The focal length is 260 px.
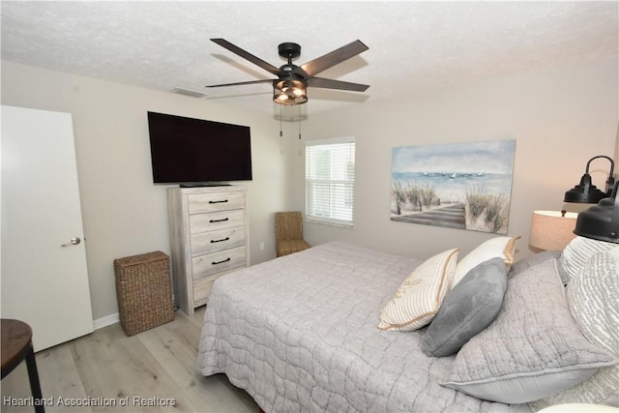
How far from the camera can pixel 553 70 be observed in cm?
223

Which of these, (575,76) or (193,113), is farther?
(193,113)

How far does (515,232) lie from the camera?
253 cm

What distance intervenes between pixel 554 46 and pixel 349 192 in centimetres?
240

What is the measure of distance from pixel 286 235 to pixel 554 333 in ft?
11.5

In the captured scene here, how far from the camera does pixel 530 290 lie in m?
1.15

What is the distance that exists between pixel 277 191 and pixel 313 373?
3192 mm

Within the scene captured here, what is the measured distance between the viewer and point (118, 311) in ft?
9.09

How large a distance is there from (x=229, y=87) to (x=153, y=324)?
257cm

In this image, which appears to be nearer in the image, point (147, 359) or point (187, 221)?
point (147, 359)

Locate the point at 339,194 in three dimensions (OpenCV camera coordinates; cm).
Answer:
(44, -17, 383)

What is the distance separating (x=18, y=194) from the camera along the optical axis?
2.04m

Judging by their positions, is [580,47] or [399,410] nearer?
[399,410]

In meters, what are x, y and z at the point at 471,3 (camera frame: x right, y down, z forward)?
(0.88, -1.10, 1.42)

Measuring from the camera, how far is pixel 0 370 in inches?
42.0

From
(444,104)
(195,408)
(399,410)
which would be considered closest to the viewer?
(399,410)

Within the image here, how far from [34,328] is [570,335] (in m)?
3.46

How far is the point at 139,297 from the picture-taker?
101 inches

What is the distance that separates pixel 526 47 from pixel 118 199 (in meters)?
3.80

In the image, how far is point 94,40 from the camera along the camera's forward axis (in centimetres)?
179

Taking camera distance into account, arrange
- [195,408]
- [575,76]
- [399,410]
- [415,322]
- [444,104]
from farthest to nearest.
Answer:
[444,104] → [575,76] → [195,408] → [415,322] → [399,410]

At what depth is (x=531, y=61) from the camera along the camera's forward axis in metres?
2.13

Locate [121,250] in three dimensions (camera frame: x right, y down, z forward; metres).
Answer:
(-1.98, 0.46, 2.76)
